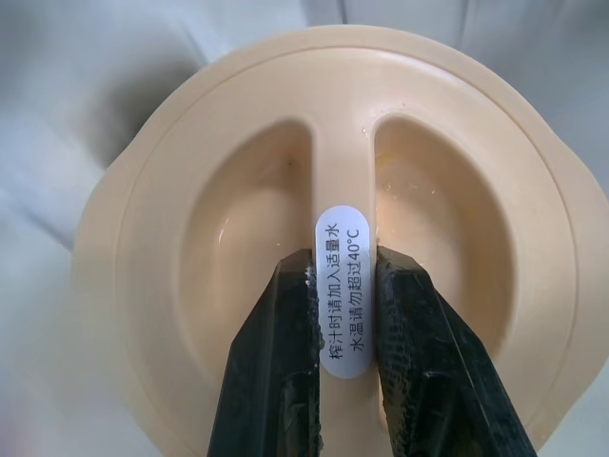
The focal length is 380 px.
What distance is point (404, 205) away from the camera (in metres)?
0.117

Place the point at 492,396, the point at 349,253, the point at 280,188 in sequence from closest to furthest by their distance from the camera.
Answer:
the point at 492,396, the point at 349,253, the point at 280,188

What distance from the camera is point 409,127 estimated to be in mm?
104

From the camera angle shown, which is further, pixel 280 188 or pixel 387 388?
pixel 280 188

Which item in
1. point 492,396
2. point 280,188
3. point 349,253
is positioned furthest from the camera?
point 280,188

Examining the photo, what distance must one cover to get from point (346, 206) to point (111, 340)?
72mm

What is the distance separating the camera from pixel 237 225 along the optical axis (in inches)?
4.51

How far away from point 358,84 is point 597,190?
7.1 centimetres

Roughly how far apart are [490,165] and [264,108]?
64 millimetres

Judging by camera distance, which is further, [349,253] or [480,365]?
[349,253]

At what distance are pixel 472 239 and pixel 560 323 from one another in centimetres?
3.1

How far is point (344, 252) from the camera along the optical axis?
0.089 m

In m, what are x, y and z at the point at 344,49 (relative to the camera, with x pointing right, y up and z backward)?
(0.012, 0.051, -0.105)

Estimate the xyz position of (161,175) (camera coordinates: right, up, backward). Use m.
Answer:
(-0.037, 0.014, -0.100)

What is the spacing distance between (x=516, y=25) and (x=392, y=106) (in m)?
0.297

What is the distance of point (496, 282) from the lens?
103 millimetres

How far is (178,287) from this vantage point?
4.04 inches

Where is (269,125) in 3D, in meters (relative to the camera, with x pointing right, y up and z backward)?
(-0.009, 0.029, -0.103)

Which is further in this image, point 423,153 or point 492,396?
point 423,153

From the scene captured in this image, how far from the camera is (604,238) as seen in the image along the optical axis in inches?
3.77

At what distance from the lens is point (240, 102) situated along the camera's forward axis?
4.08 inches

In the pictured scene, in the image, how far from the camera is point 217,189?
0.107 m
